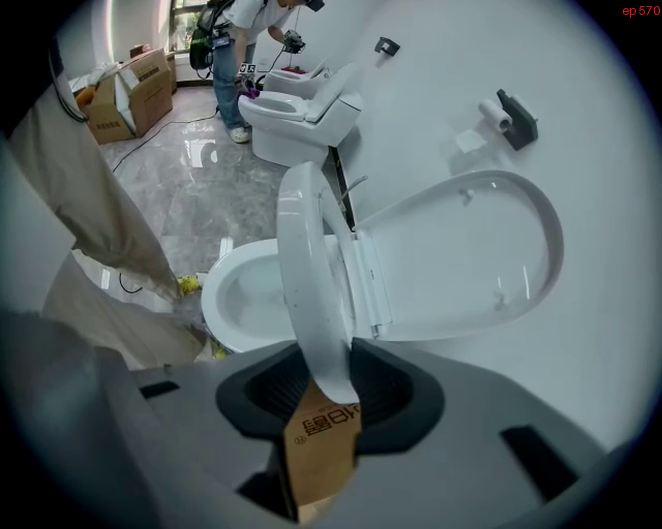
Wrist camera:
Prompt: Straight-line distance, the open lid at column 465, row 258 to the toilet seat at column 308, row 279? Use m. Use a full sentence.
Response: In the real scene, the open lid at column 465, row 258 and the toilet seat at column 308, row 279 are separated by 0.388 m, point to point.

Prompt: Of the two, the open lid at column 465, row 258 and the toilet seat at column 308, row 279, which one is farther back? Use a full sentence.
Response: Of the pair the open lid at column 465, row 258 and the toilet seat at column 308, row 279, the one farther out is the open lid.

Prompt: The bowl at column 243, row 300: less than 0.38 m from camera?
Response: No.

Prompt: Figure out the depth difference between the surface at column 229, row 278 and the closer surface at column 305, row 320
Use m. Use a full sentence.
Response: The extra depth of the surface at column 229, row 278 over the surface at column 305, row 320 is 0.292 m.

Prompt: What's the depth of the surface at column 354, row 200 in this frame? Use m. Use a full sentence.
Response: The estimated depth of the surface at column 354, row 200 from the camera is 1.050 m.

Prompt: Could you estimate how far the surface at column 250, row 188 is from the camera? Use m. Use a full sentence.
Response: The photo places the surface at column 250, row 188 at a depth of 0.889 m.

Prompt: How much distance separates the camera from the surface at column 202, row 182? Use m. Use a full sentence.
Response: The estimated depth of the surface at column 202, row 182 from the camera is 0.756 m.

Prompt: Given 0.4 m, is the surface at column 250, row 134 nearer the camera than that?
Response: No.

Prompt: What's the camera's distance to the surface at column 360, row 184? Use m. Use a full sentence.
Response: The range from the camera to the surface at column 360, row 184 is 0.978 m.

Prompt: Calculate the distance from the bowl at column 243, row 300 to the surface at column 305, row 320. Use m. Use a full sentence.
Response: The bowl at column 243, row 300 and the surface at column 305, row 320 are 0.503 m apart.

